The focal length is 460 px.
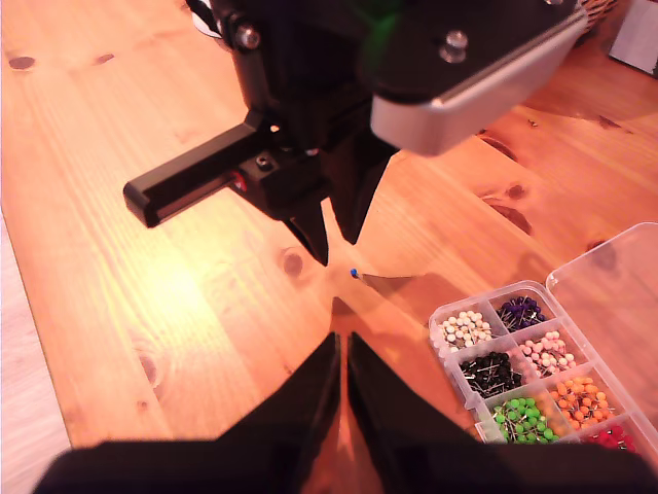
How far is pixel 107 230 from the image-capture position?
0.31 m

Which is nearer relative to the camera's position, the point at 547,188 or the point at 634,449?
the point at 634,449

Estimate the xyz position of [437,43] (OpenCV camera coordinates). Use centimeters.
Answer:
(2.4, -4.9, 11.2)

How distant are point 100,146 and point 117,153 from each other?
20mm

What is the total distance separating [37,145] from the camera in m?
0.38

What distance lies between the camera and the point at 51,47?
490 mm

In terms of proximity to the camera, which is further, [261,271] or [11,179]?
[11,179]

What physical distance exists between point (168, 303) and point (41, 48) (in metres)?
0.39

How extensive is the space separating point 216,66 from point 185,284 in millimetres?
257

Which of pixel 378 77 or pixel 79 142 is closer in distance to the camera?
pixel 378 77

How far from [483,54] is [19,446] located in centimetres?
26.0

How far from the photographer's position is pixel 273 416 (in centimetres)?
8.6

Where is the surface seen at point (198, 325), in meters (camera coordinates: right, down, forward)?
(-0.077, 0.043, 0.262)

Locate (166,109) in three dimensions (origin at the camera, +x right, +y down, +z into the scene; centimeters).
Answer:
(-14.7, -12.1, 40.3)

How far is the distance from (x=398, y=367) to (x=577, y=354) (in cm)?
8.8

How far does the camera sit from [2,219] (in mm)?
325

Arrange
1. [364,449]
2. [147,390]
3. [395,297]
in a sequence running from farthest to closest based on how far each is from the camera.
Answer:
1. [395,297]
2. [147,390]
3. [364,449]

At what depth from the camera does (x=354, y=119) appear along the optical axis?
18.6cm

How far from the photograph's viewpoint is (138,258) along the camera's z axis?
29.6 centimetres

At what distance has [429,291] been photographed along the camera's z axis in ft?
0.88

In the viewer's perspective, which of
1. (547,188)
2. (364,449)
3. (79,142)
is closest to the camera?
(364,449)

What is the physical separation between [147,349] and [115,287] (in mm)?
52

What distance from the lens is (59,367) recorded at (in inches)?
9.82
